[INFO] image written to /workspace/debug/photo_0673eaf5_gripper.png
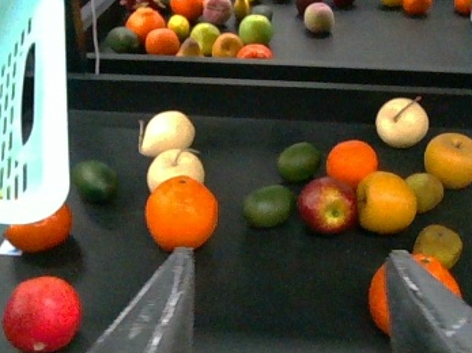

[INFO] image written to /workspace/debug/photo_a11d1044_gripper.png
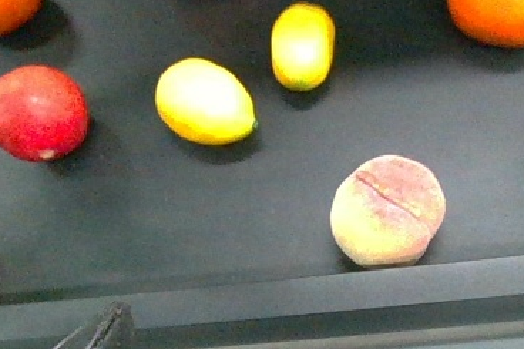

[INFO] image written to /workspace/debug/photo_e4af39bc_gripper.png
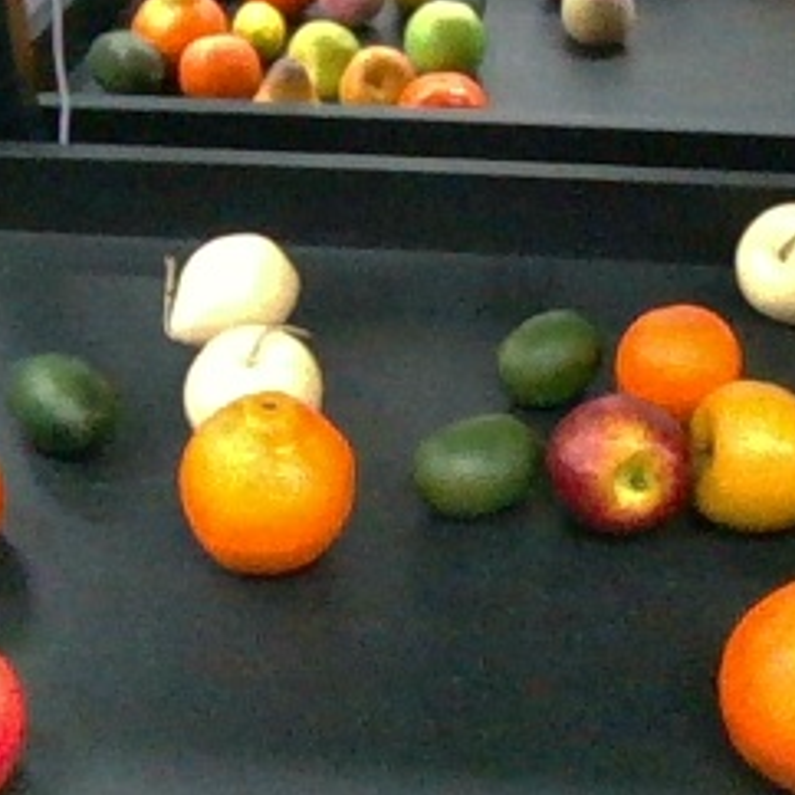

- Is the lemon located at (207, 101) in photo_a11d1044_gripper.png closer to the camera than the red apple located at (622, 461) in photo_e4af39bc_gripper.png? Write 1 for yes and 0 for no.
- 1
